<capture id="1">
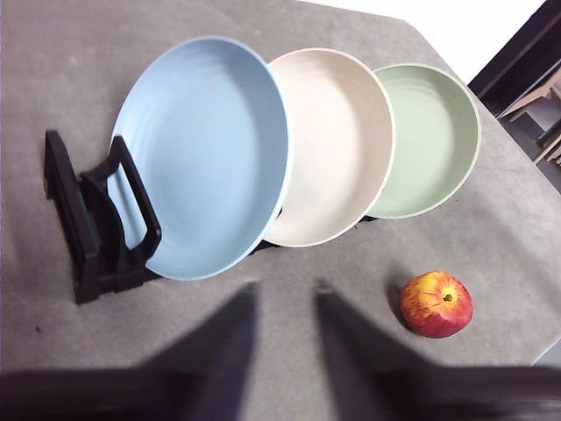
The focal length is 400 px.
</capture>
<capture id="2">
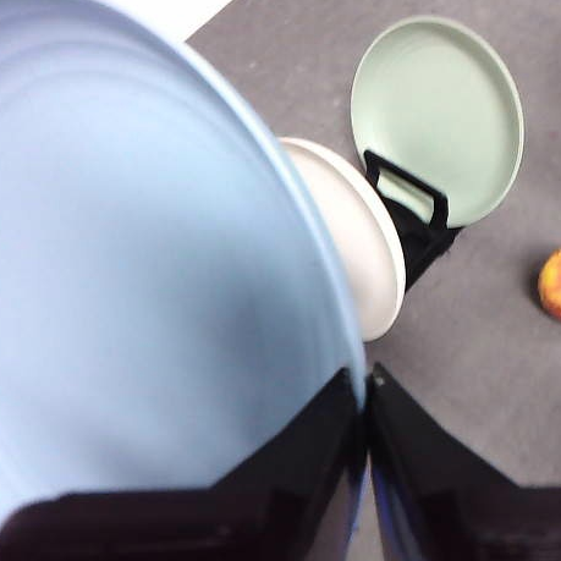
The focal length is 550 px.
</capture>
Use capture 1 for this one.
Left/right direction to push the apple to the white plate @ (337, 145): left.
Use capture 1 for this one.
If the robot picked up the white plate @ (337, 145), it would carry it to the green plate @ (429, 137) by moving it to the right in the frame.
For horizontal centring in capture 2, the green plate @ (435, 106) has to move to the left.
